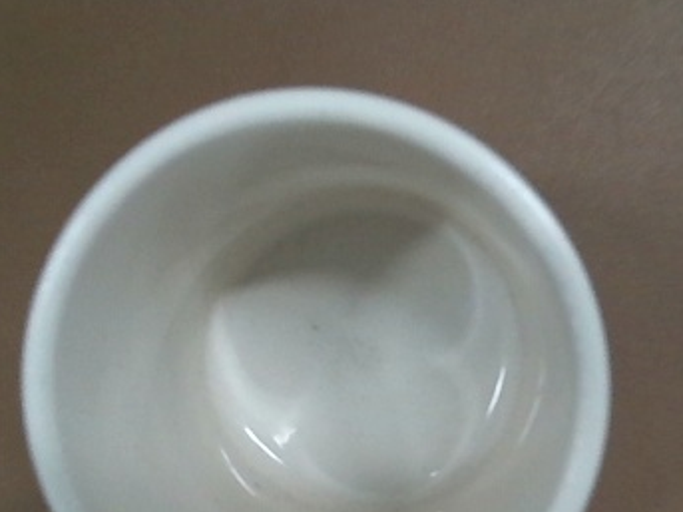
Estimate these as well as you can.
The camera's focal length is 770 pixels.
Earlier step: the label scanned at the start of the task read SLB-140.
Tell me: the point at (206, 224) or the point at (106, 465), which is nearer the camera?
point at (106, 465)

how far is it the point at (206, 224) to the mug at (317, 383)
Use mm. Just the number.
49

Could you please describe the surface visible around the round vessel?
A plain brown surface

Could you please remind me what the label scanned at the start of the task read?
The label read SLB-140.

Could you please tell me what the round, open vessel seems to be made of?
It seems to be made of glazed ceramic.

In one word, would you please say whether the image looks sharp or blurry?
Blurry

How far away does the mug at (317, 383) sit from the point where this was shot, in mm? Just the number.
196

